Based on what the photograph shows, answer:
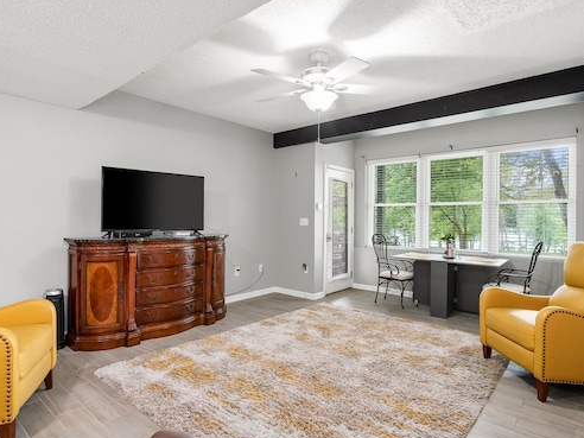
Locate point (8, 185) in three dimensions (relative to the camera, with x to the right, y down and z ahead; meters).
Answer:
(-2.68, -0.31, 3.36)

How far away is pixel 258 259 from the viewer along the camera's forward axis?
18.8 feet

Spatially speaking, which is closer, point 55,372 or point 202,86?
point 55,372

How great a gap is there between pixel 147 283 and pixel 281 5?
113 inches

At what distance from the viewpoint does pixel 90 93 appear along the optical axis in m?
3.24

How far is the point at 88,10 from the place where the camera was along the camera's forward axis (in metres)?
1.99

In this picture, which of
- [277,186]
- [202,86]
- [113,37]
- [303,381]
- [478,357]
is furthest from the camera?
[277,186]

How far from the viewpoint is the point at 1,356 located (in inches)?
75.3

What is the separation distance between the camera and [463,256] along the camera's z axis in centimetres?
508

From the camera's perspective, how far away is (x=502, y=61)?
327 cm

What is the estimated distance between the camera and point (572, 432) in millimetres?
2143

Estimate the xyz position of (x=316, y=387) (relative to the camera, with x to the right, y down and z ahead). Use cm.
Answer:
(18, 126, 266)

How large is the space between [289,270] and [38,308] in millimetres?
3793

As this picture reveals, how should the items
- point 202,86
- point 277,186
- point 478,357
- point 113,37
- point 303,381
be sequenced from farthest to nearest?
point 277,186 → point 202,86 → point 478,357 → point 303,381 → point 113,37

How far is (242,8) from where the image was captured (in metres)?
2.02

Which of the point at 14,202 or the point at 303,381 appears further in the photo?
the point at 14,202

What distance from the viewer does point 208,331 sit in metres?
3.96

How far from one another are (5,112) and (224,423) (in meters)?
3.40

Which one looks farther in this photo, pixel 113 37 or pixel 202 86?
pixel 202 86

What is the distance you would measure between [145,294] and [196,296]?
2.11 feet

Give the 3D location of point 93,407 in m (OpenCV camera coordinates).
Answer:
(-1.33, 1.26, 2.36)

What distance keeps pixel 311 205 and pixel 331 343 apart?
252cm

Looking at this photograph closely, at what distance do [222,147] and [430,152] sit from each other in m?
3.22
